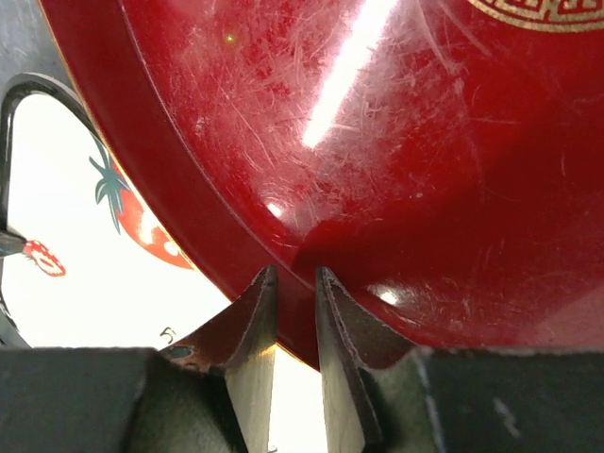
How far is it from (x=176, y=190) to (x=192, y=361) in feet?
0.300

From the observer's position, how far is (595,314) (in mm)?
109

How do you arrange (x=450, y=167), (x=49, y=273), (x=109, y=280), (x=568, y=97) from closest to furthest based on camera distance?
(x=568, y=97) → (x=450, y=167) → (x=109, y=280) → (x=49, y=273)

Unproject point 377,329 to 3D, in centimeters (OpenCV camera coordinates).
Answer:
(1.6, 2.2, 8.7)

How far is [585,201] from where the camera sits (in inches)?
4.00

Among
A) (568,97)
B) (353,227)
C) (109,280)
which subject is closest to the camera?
(568,97)

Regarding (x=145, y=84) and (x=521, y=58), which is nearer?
(x=521, y=58)

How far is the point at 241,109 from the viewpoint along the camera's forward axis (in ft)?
0.460

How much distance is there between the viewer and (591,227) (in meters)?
0.103

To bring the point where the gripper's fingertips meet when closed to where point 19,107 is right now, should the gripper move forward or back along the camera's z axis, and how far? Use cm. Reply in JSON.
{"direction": "forward", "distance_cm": 5.9}

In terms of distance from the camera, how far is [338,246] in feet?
0.463

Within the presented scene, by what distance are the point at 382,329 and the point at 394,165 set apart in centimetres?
5.5

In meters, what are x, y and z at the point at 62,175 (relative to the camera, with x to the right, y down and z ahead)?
(-0.128, -0.028, 0.216)

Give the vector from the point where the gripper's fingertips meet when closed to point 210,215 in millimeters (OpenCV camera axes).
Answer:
(-31, -22, 0)

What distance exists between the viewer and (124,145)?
0.142m

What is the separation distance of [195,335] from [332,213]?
69 millimetres

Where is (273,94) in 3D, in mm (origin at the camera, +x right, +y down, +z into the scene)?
(-9, -43, 133)

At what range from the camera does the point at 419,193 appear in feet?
0.402

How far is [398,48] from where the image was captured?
10.9 centimetres

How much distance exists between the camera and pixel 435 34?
10.3 centimetres

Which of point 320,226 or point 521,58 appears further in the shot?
point 320,226

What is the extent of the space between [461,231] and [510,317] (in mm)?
30

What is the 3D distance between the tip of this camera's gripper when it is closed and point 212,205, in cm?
4.0

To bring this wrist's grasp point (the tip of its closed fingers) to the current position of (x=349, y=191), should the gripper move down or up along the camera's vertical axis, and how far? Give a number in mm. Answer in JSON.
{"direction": "up", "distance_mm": 29}

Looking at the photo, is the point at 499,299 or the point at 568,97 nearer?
the point at 568,97
